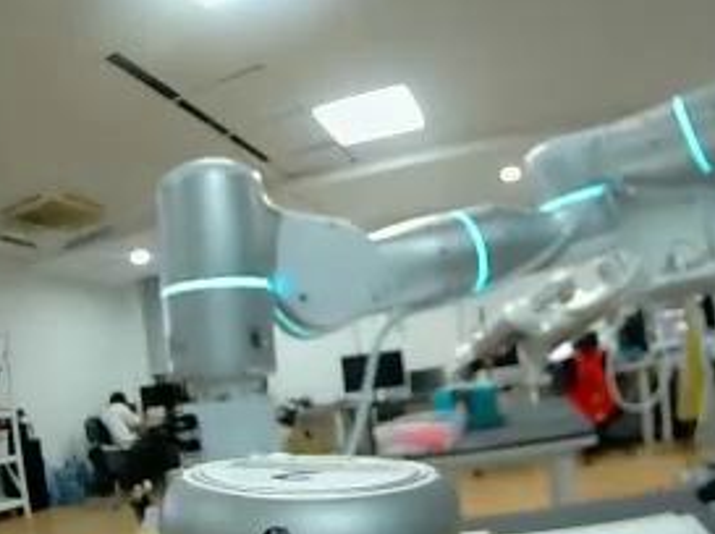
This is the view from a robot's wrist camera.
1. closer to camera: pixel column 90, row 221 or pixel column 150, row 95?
Looking at pixel column 90, row 221 and pixel column 150, row 95, what sits nearer the lens is pixel column 150, row 95.
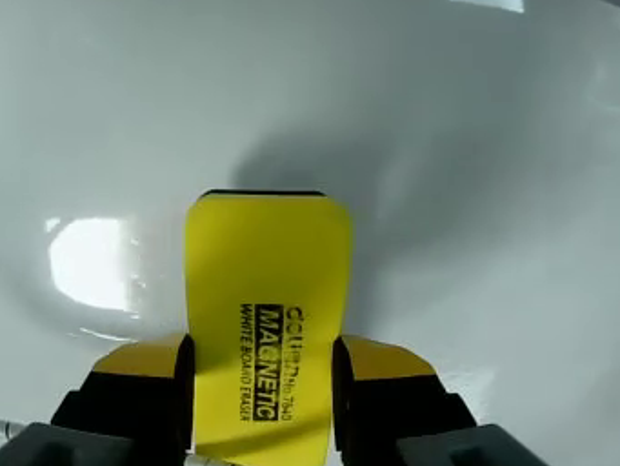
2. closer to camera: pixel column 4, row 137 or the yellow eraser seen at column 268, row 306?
Looking at pixel column 4, row 137 and the yellow eraser seen at column 268, row 306, what sits nearer the lens is the yellow eraser seen at column 268, row 306.
